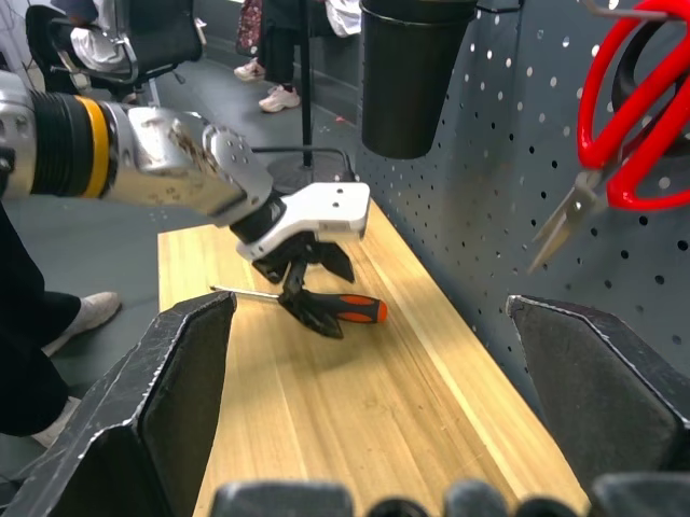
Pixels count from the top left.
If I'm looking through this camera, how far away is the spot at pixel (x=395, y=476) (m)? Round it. 0.30m
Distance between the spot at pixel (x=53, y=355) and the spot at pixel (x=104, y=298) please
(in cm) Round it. 18cm
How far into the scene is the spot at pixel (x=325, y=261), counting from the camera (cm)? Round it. 39cm
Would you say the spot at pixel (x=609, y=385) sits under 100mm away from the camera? Yes
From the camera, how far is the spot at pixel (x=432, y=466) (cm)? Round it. 31cm
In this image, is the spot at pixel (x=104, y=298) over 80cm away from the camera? Yes
